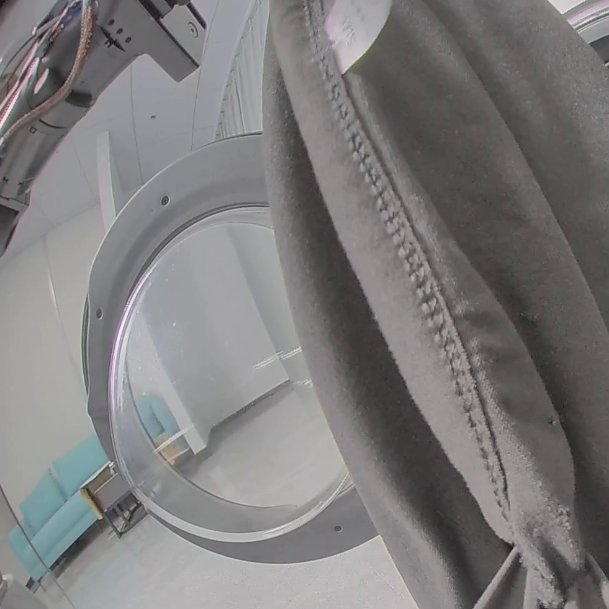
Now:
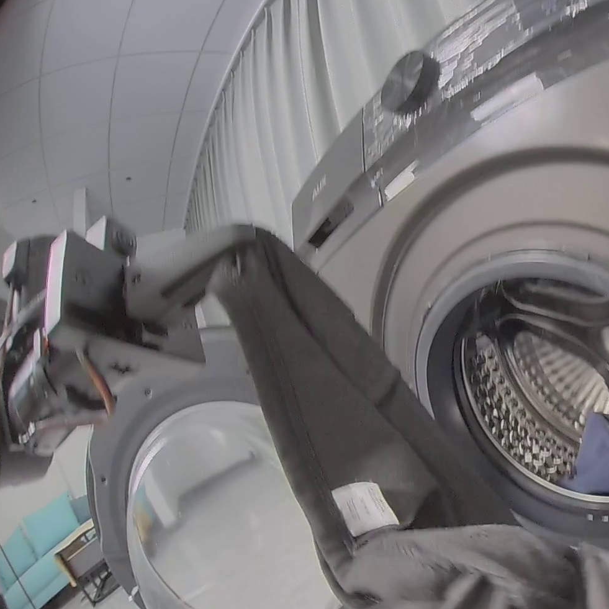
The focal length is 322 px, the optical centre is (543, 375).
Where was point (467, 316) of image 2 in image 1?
hidden
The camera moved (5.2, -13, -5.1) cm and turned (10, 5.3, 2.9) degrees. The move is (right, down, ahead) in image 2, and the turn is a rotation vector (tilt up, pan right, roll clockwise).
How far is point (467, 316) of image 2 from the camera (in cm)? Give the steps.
In image 1: hidden, so can't triangulate
Depth ≈ 34.0 cm
